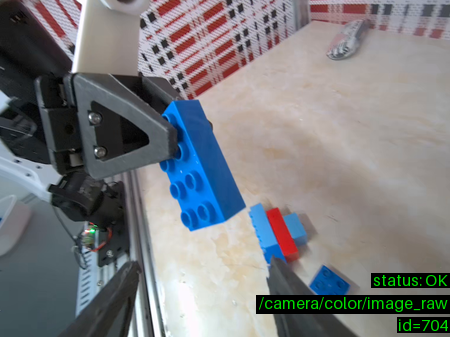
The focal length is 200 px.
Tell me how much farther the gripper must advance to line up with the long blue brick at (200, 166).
1 in
